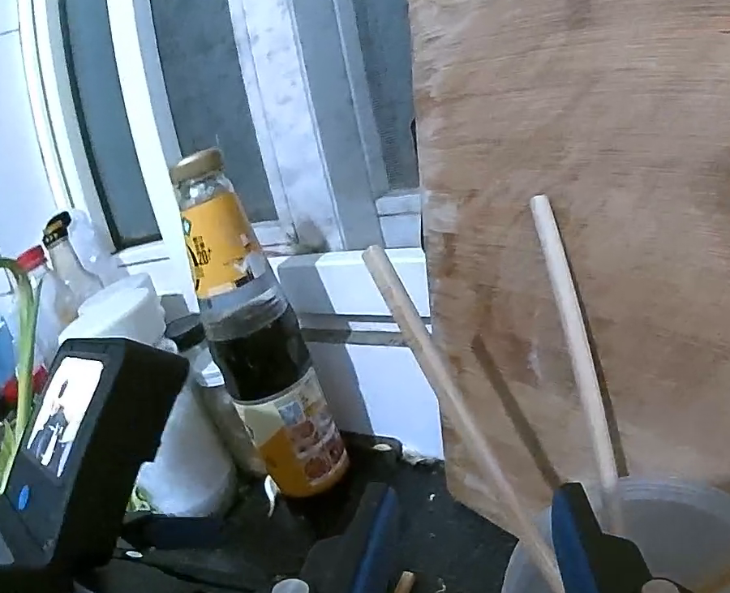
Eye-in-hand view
<question>Would you say pixel (x=727, y=426) lies more than 11 cm from where the camera is?</question>
<answer>yes</answer>
<question>Would you say pixel (x=281, y=186) lies more than 20 cm from where the camera is?</question>
<answer>yes</answer>
<question>Would you say pixel (x=242, y=259) lies more than 18 cm from where the camera is?</question>
<answer>yes</answer>
<question>Would you say pixel (x=57, y=264) lies more than 30 cm from where the camera is?</question>
<answer>yes</answer>
<question>Would you say pixel (x=721, y=279) lies more than 30 cm from where the camera is?</question>
<answer>no</answer>
<question>Would you say pixel (x=487, y=244) lies more than 30 cm from where the camera is?</question>
<answer>no</answer>
<question>Quick one: depth of pixel (x=451, y=563)? Report lengths in centimetres.</question>
<answer>26.0 cm</answer>
